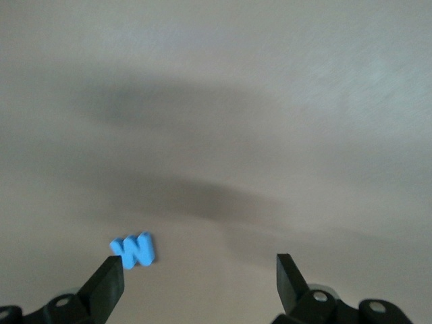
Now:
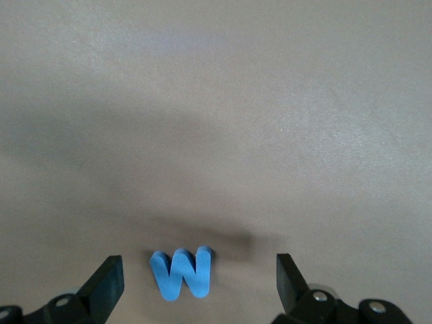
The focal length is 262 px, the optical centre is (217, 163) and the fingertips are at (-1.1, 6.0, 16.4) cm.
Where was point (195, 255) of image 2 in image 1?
[137, 238]
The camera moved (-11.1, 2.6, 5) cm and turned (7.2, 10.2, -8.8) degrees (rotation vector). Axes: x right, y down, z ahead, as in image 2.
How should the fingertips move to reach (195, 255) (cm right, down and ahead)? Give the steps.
Match in image 1: (137, 238)
Lens distortion: small
Corrected for the turn = (137, 238) rotated by (-7.2, -10.2, 8.8) degrees = (62, 264)
Shift in x = 62 − 195 = -133 px
Pixels from centre = 62 − 217 = -155 px
Depth = (focal length × move right − pixels from centre × move ahead) ÷ shift = (262 × (-11.1) − (-155) × 5) ÷ (-133) = (-2908.2 − (-775)) ÷ (-133) = -2133.2 ÷ (-133) = 16.0 cm
Right of the camera = (x − centre x) × depth ÷ focal length = (195 − 217) × 16.0 ÷ 262 = -1.3 cm
Down from the camera = (y − centre y) × depth ÷ focal length = (255 − 163) × 16.0 ÷ 262 = 5.6 cm
From the fingertips = (right, down, depth) − fingertips = (-1.3, 5.6, 16.0) − (-1.1, 6.0, 16.4) = (-0.2, -0.4, -0.4) cm
Would the fingertips close on that exact spot? yes
